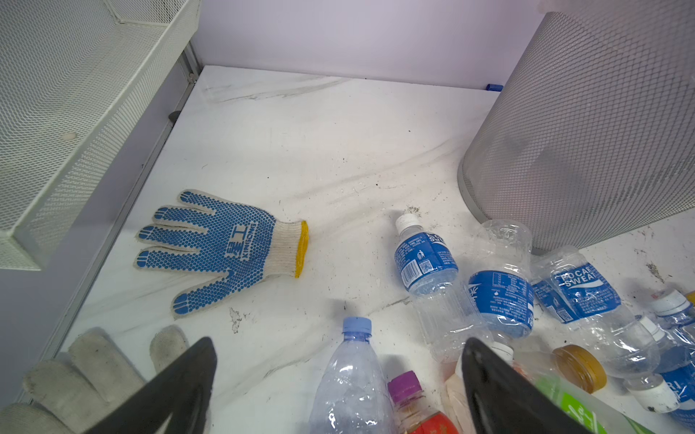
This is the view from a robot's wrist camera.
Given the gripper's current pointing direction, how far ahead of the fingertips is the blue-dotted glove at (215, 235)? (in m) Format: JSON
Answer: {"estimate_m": 0.223}
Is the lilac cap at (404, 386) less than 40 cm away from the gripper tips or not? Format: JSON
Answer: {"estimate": true}
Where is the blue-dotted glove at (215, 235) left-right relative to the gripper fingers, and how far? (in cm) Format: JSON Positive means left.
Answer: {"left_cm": 16.6}
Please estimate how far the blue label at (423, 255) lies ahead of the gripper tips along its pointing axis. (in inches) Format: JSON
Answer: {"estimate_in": 6.3}
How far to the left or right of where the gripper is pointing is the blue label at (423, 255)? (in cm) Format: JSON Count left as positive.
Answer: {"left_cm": -9.5}
